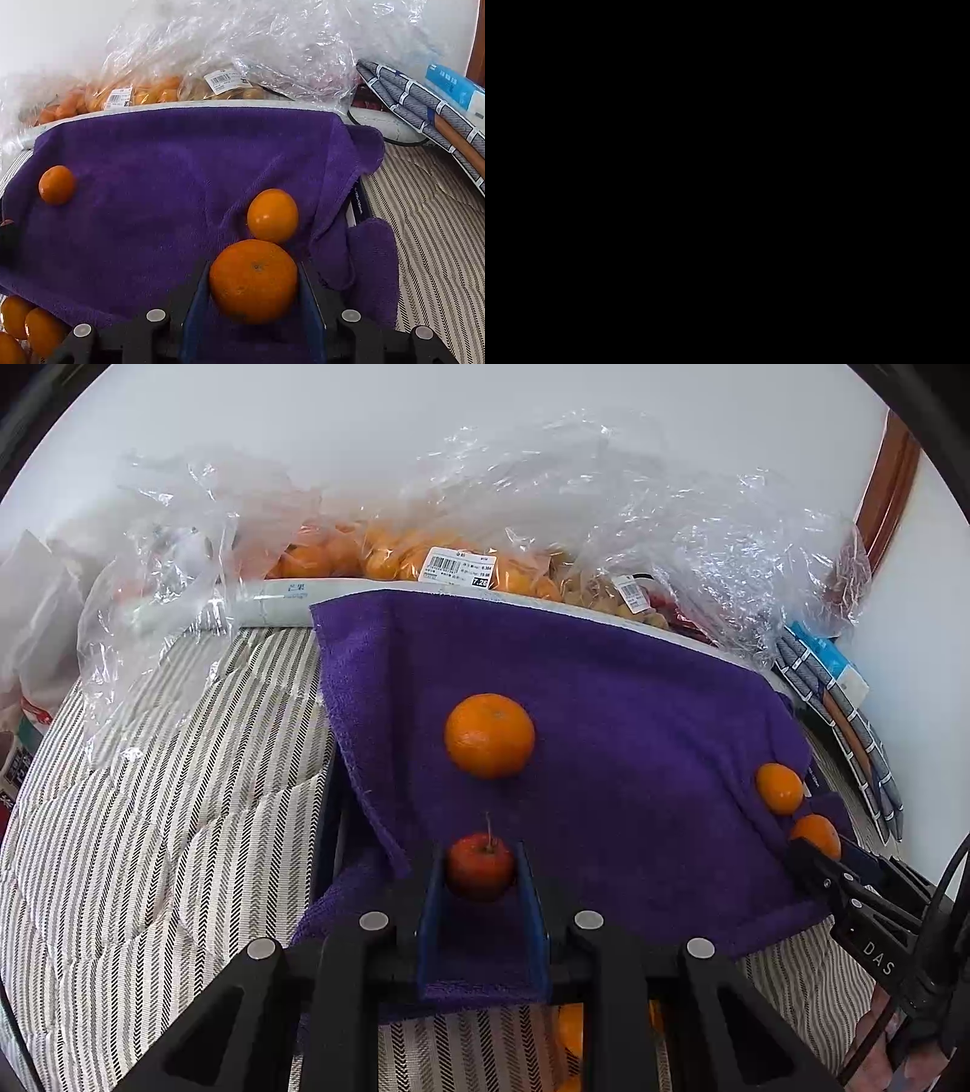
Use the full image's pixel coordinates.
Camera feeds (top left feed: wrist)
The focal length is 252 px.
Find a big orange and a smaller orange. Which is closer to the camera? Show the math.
Big orange: at (253, 280), depth ≈ 9.9 cm
Smaller orange: at (272, 215), depth ≈ 14.6 cm
Comparison: 9.9 < 14.6
Closer: big orange
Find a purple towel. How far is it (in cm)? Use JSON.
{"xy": [166, 179], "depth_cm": 20.6}
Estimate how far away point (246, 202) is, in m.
0.178
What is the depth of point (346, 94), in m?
0.221
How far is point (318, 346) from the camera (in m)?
0.072
